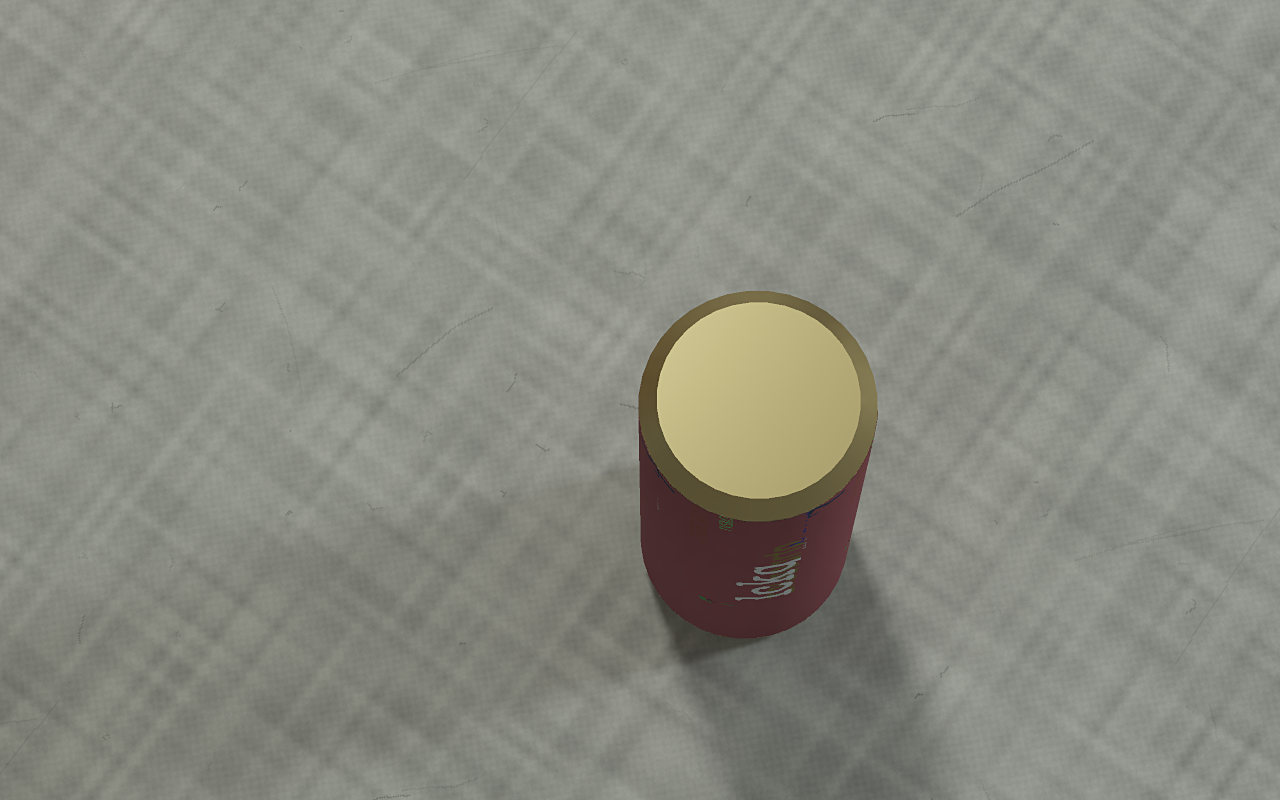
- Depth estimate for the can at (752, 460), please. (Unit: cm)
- Approximately 75.2 centimeters.
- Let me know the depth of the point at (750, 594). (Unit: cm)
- 82.3 centimeters.
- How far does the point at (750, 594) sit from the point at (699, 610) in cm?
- About 3.3 centimeters apart.
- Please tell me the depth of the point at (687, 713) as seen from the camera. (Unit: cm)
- Close to 87.2 centimeters.
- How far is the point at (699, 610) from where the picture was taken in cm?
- Looks like 85.3 centimeters.
